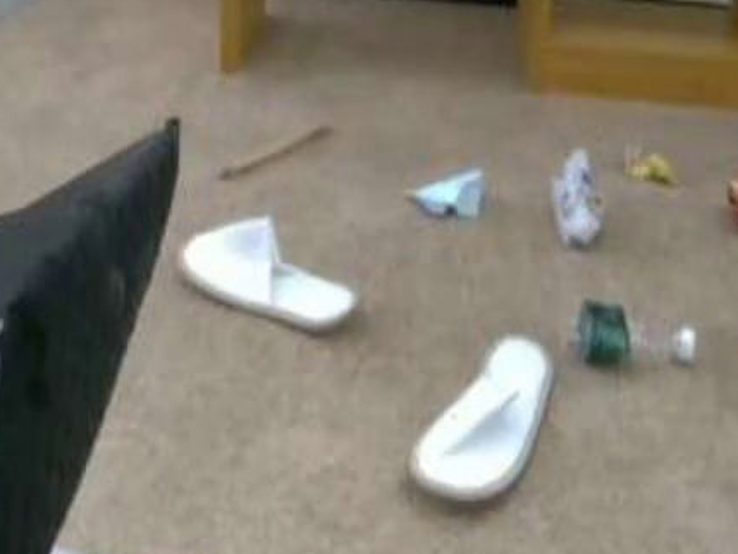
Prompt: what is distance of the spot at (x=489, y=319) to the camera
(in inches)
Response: Maybe 41.5in.

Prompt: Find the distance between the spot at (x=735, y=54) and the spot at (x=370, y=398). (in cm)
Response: Somewhere around 114.5cm.

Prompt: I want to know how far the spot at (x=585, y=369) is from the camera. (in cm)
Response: The camera is 98.4cm from the spot at (x=585, y=369).

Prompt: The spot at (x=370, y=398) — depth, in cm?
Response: Around 93.3cm.

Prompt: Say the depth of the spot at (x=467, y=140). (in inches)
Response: 58.4in, roughly.

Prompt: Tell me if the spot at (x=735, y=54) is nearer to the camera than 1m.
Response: no

